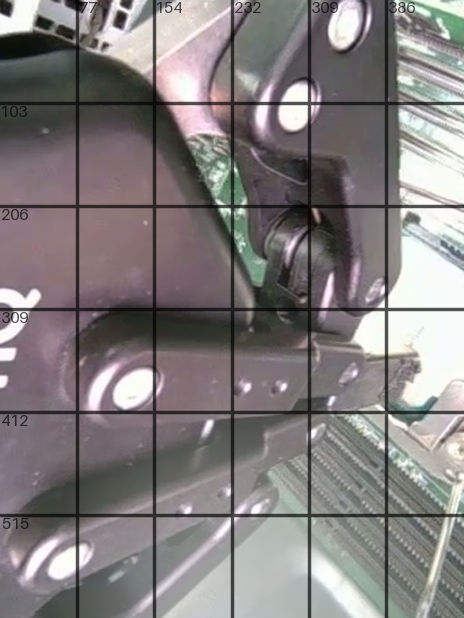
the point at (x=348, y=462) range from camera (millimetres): 191
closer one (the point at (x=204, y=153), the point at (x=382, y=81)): point at (x=382, y=81)
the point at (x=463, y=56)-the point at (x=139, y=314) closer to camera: point at (x=139, y=314)
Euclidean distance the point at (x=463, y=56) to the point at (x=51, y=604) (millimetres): 173
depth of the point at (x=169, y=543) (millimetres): 101
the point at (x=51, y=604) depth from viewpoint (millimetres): 84
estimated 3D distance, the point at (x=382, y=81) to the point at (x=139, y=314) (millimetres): 48
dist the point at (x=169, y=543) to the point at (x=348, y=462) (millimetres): 104
